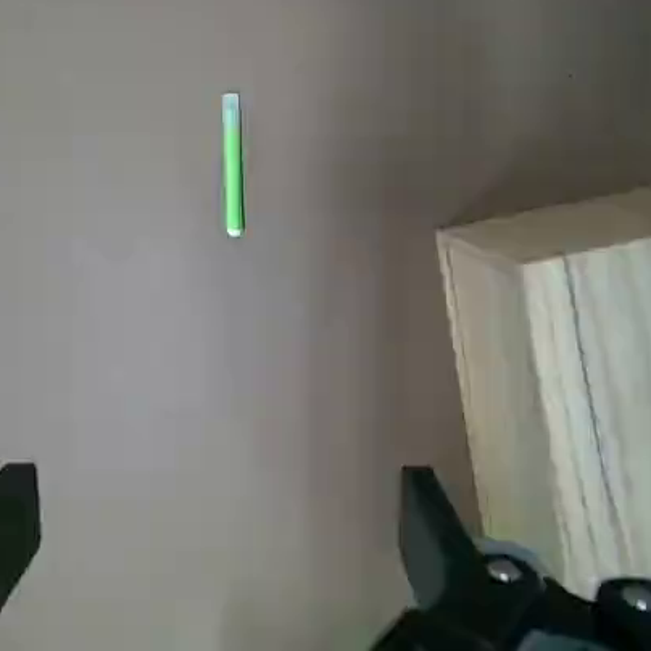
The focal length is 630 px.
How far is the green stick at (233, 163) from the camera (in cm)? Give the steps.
True span ≈ 13.3 cm
Edge pixels: (233, 94), (233, 236)
Span in pixels = 236 − 94 = 142 px
Distance from the camera = focal length × true span / span in pixels = 630 × 13.3 / 142 = 59.0 cm
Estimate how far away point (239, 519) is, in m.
0.654
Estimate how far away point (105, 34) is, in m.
0.578
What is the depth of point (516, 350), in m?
0.449
